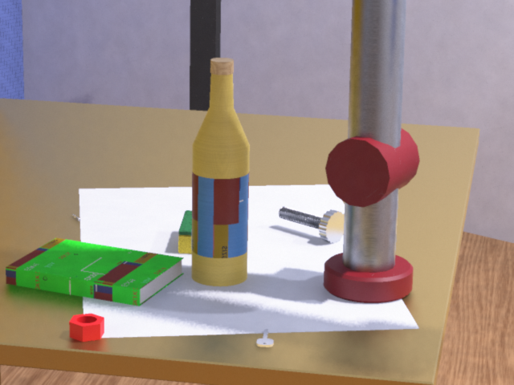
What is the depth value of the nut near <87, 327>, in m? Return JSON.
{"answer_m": 1.81}

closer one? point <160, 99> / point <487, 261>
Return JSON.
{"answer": "point <487, 261>"}

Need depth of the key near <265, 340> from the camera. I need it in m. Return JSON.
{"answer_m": 1.82}

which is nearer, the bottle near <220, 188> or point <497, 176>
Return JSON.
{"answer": "bottle near <220, 188>"}

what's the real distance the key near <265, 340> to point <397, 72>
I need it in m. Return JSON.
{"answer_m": 0.38}

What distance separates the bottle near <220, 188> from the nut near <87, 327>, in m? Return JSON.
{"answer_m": 0.28}

